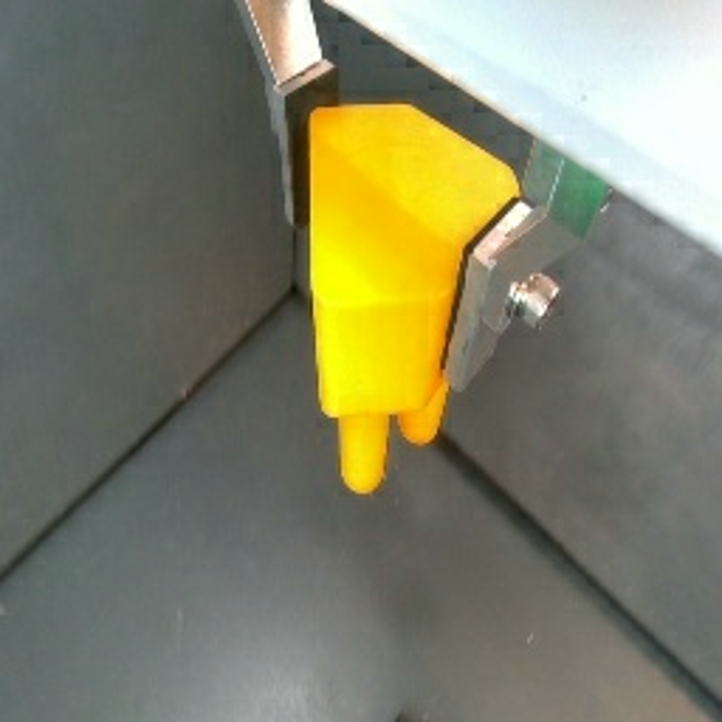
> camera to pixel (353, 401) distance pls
About 0.139 m from the camera.
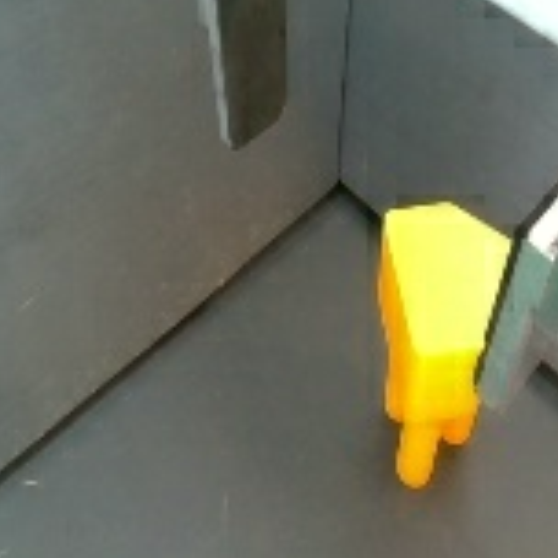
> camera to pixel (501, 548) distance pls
About 0.278 m from the camera.
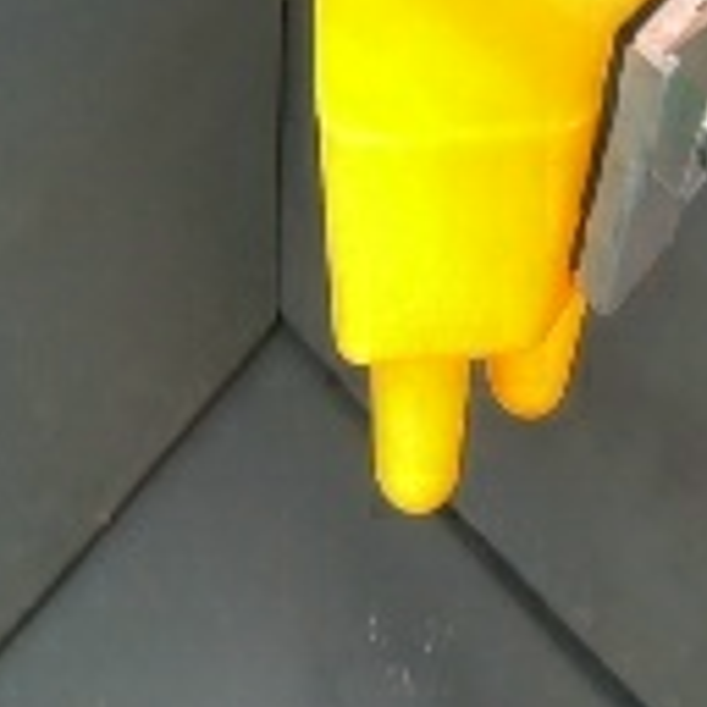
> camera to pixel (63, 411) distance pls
About 0.376 m from the camera.
